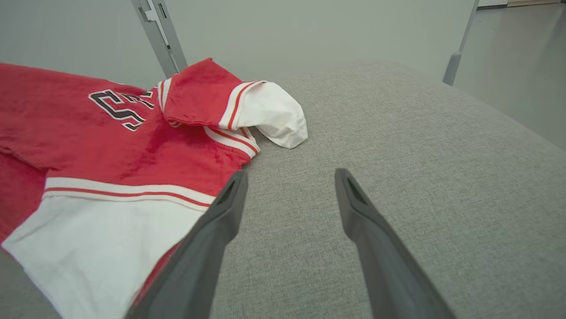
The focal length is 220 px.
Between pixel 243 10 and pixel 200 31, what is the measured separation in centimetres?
13.5

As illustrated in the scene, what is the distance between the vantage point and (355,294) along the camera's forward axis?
0.144 metres

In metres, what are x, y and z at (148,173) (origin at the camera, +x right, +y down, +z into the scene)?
(-0.135, 0.014, 0.217)

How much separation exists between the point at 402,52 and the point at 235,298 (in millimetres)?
906

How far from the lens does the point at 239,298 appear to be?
0.147 m

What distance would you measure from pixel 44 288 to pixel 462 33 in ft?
3.819

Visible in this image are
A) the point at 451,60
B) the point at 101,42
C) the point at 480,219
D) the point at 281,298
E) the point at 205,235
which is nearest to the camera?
the point at 205,235

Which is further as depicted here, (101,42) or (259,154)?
(101,42)

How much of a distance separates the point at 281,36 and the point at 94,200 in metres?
0.651

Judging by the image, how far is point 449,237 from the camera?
6.37 inches

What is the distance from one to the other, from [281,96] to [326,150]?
8.2cm

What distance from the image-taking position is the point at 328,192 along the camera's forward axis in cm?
19.6

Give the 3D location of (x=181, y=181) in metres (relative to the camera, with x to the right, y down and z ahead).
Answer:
(-0.098, 0.021, 0.211)

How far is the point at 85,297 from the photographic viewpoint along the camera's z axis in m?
0.151

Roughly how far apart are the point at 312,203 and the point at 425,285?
13.5cm

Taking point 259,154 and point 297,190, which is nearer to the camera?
point 297,190

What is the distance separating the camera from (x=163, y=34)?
0.609 metres

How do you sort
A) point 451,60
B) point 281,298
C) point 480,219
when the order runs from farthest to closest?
point 451,60, point 480,219, point 281,298

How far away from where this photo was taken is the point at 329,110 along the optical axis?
29.3 centimetres

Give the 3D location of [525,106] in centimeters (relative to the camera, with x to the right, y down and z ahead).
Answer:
(112.1, -24.7, 94.7)

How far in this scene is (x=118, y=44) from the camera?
1.966 ft

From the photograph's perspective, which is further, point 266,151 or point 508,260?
point 266,151

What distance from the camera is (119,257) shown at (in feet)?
0.552
